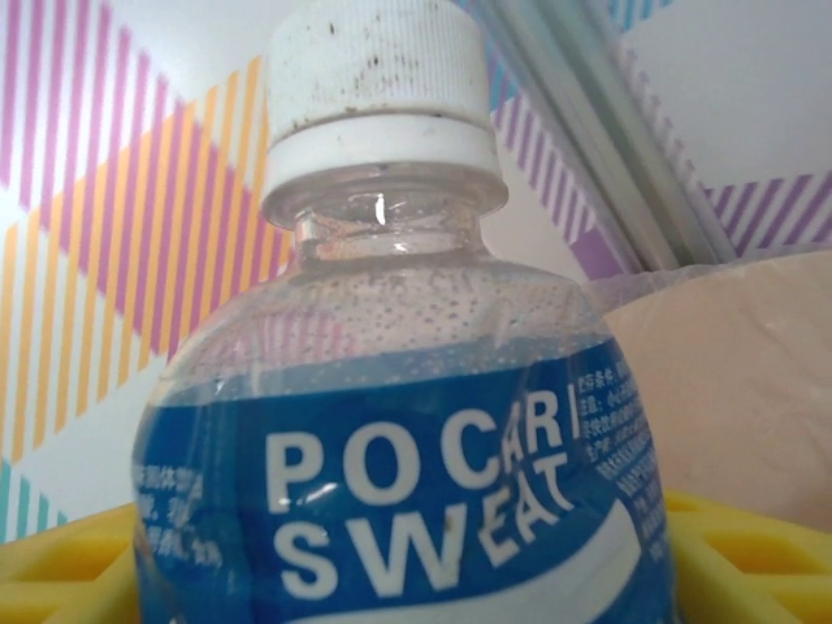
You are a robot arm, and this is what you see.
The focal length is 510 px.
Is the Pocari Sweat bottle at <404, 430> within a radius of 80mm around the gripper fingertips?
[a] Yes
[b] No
a
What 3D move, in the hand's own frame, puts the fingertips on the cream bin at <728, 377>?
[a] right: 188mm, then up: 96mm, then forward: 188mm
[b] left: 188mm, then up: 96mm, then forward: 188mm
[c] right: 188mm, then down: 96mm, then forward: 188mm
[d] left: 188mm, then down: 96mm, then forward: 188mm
c
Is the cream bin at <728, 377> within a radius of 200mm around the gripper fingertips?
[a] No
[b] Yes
a
